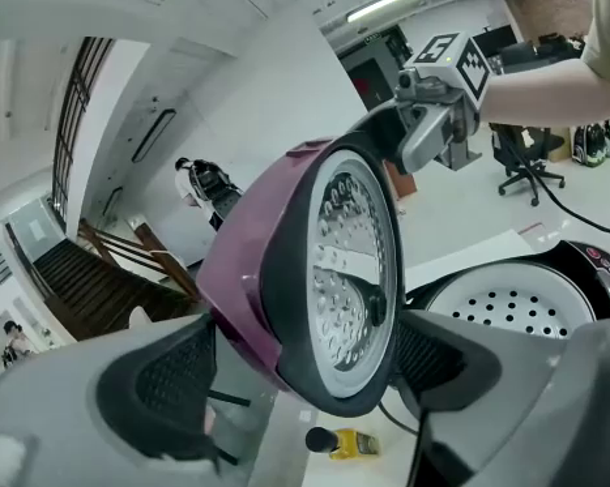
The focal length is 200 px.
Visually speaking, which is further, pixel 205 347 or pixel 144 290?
pixel 144 290

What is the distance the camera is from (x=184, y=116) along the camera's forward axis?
2319mm

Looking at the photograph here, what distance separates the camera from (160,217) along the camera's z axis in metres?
3.604

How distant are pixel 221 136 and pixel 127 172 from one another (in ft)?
7.756

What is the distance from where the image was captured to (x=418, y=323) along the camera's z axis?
0.237 feet

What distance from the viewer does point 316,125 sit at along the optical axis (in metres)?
2.187

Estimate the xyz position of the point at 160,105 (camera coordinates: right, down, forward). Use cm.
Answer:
(-204.0, -187.0, 194.9)

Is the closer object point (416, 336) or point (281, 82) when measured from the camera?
point (416, 336)

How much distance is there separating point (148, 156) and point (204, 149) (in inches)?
52.43

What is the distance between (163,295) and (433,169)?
447.0cm

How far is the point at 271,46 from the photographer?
5.435 feet

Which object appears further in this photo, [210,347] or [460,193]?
[460,193]

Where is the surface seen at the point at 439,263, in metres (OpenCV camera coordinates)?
(0.398, 0.066, 0.522)

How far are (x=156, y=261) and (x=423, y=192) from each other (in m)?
3.713

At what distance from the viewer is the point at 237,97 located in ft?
6.854

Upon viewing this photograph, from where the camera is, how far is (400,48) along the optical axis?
2883mm

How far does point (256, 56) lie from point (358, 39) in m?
2.370

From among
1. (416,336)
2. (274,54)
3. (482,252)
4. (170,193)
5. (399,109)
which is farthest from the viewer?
(170,193)

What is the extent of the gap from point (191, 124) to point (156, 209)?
210.3cm

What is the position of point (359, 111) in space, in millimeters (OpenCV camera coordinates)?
(672, -1576, 2006)

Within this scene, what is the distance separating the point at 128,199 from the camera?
11.390ft

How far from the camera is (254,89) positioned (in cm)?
200.8

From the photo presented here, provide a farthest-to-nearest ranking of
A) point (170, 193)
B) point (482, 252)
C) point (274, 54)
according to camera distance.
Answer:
point (170, 193) > point (274, 54) > point (482, 252)
